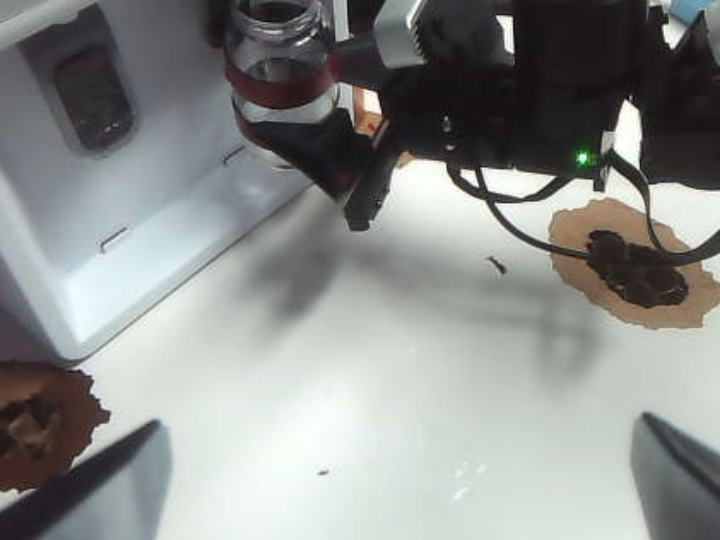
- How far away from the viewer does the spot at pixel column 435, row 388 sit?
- Around 432 mm
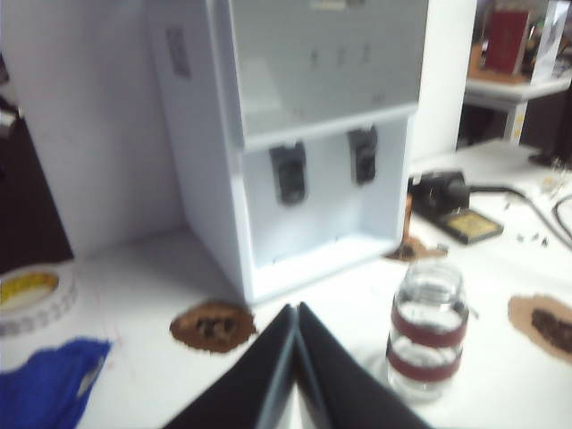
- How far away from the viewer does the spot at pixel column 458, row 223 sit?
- Around 607 mm
